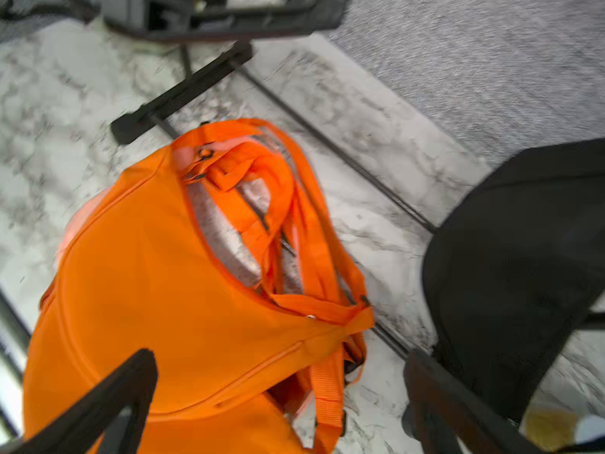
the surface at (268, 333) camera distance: 0.26 metres
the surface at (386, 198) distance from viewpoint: 0.48 metres
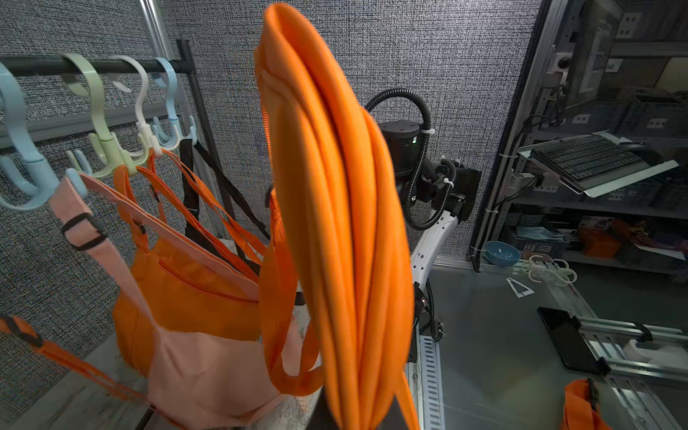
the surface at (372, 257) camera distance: 0.07 metres
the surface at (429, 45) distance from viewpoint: 0.60 metres
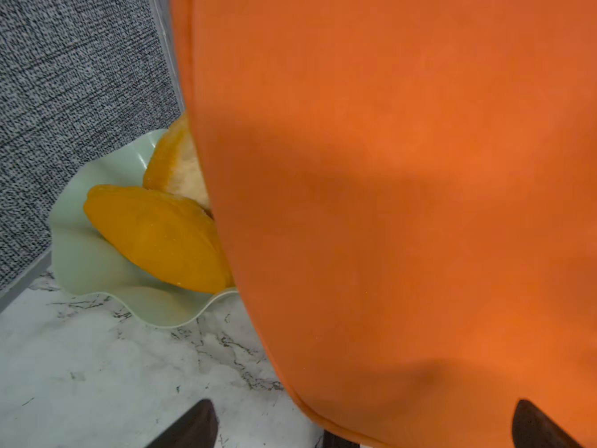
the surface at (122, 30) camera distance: 0.45 metres
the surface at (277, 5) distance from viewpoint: 0.07 metres
